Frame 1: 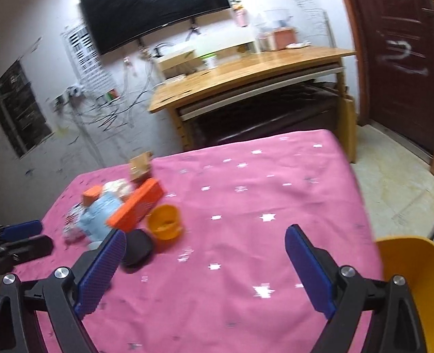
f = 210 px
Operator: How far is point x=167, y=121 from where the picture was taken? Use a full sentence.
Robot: The z-distance from the camera to point x=167, y=121 is 150.5 cm.
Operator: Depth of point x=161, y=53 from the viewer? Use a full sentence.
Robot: The camera is separated from point x=161, y=53 by 113.5 cm.
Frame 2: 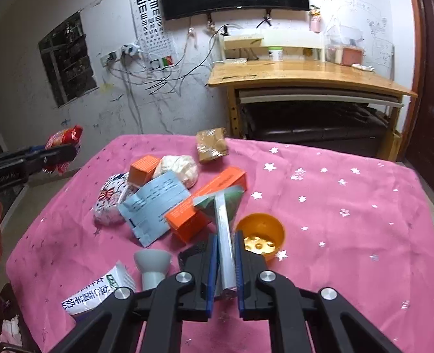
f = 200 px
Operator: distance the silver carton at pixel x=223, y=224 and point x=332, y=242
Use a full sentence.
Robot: In the real scene, the silver carton at pixel x=223, y=224 and point x=332, y=242 are separated by 10.4 cm, point to point.
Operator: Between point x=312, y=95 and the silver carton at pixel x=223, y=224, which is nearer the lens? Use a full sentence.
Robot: Looking at the silver carton at pixel x=223, y=224 and point x=312, y=95, what sits nearer the lens is the silver carton at pixel x=223, y=224.
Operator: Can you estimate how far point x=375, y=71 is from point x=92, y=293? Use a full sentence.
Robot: Between point x=92, y=293 and point x=375, y=71, the distance is 194.7 cm.
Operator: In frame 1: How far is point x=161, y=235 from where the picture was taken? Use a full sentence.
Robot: Along the camera's viewing axis, point x=161, y=235 is 21.0 cm out.
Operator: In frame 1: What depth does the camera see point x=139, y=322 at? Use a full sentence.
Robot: From where the picture was taken, point x=139, y=322 is about 14.4 cm away.
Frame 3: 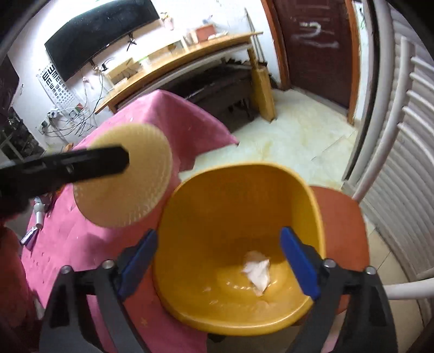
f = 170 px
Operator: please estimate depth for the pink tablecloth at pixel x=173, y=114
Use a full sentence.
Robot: In camera coordinates, the pink tablecloth at pixel x=173, y=114 has a depth of 29.0 cm.
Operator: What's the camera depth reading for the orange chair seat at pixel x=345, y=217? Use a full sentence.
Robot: The z-distance from the camera to the orange chair seat at pixel x=345, y=217 is 32.1 cm.
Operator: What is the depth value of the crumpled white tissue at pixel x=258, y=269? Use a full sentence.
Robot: As far as I can tell, the crumpled white tissue at pixel x=258, y=269 is 31.6 cm from the camera.
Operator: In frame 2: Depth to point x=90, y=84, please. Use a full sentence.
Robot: Seen from the camera, point x=90, y=84 lies at a depth of 128.8 cm.
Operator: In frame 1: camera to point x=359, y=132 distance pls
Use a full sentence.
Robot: The depth of point x=359, y=132 is 144.7 cm.
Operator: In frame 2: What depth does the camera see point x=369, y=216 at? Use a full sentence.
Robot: Point x=369, y=216 lies at roughly 15.4 cm from the camera.
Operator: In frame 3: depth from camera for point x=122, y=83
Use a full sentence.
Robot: The depth at point x=122, y=83 is 99.2 cm.
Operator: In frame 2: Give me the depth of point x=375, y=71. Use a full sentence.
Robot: Seen from the camera, point x=375, y=71 lies at a depth of 105.8 cm.
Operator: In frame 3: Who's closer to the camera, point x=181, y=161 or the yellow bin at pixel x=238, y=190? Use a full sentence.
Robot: Comparing how far point x=181, y=161 and the yellow bin at pixel x=238, y=190 are from the camera, the nearer is the yellow bin at pixel x=238, y=190.
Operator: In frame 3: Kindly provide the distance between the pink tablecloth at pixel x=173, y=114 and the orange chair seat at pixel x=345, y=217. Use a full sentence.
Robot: The distance of the pink tablecloth at pixel x=173, y=114 from the orange chair seat at pixel x=345, y=217 is about 45.6 cm.
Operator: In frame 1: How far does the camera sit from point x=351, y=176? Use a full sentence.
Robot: The range from the camera to point x=351, y=176 is 20.8 cm.
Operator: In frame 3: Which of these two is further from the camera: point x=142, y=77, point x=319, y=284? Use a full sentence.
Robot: Of point x=142, y=77 and point x=319, y=284, the camera is farther from point x=142, y=77.
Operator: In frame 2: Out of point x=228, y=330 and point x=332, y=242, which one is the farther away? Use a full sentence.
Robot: Depth comparison of point x=228, y=330 and point x=332, y=242: the farther is point x=332, y=242.
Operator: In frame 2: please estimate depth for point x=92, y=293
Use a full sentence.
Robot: The depth at point x=92, y=293 is 11.6 cm.
